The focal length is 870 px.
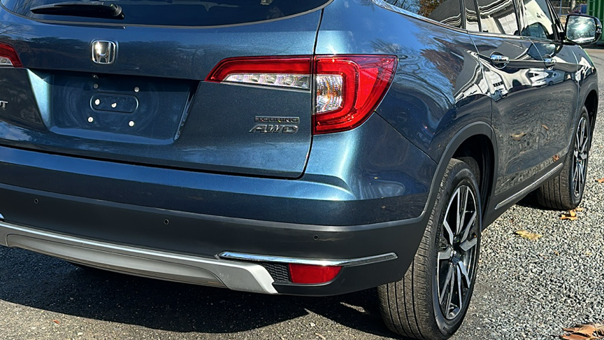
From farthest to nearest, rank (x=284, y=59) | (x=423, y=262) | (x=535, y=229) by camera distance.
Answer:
1. (x=535, y=229)
2. (x=423, y=262)
3. (x=284, y=59)

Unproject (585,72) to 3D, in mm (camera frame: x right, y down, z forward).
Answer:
(1890, -652, 5872)

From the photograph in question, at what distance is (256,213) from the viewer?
2.95 m

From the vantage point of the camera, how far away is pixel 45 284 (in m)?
4.37

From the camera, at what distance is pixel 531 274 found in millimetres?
4766

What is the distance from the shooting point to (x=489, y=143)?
3.94 meters

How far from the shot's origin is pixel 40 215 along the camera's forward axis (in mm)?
3298

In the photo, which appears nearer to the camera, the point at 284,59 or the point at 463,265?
the point at 284,59

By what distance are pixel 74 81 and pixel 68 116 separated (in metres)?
0.13

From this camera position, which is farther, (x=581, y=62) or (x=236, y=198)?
(x=581, y=62)

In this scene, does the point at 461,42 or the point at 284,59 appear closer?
the point at 284,59

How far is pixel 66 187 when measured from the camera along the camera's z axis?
10.5ft

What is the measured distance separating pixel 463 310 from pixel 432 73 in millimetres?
1177

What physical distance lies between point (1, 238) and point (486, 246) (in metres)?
2.92

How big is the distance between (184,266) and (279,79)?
2.44 ft

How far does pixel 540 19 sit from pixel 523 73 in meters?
0.95

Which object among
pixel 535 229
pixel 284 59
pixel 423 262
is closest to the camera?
pixel 284 59

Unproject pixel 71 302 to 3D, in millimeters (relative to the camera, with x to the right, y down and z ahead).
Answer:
(-1094, 629, 4132)

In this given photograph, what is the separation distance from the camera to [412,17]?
3.37m

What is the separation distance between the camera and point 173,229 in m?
3.05

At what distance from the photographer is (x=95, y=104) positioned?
3.22 meters

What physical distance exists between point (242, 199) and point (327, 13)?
705mm

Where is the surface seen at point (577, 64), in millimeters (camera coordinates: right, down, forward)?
(1772, -683, 5656)
